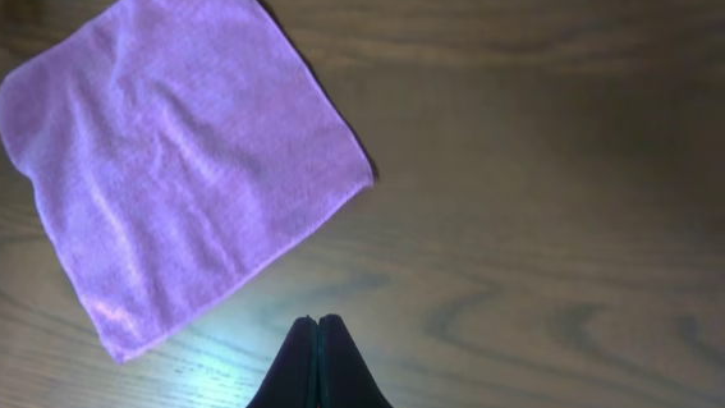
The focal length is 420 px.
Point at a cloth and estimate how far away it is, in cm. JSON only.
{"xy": [180, 143], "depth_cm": 37.9}
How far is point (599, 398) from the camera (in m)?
0.30
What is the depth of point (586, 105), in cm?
32.4
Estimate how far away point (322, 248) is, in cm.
34.6
